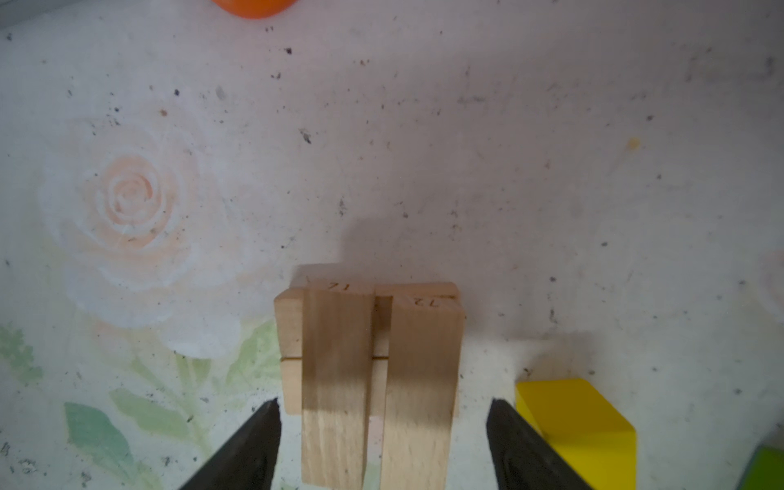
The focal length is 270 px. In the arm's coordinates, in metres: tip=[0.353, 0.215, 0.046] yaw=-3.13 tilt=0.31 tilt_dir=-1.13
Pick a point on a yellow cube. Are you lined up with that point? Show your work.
Yellow cube: at (581, 424)
Going straight down, the gripper lands at: (383, 404)
Error right in the image ≈ 0.070 m
Error up in the image ≈ -0.004 m
Image right, in the arm's axes = (cos(yaw), sin(yaw)) = (cos(-3.13), sin(-3.13)) = (-1.000, -0.012)
Image up, in the arm's axes = (-sin(yaw), cos(yaw)) = (0.012, -1.000)
Move = error right × image right + error up × image up = 0.070 × (-1.000, -0.012) + (-0.004) × (0.012, -1.000) = (-0.070, 0.003) m
New position = tip + move = (0.353, 0.215) + (-0.070, 0.003) = (0.283, 0.218) m
Distance to move = √((-0.070)² + 0.003²) = 0.070 m
Lined up (within 0.02 m)? 0.070 ≥ 0.02, so no
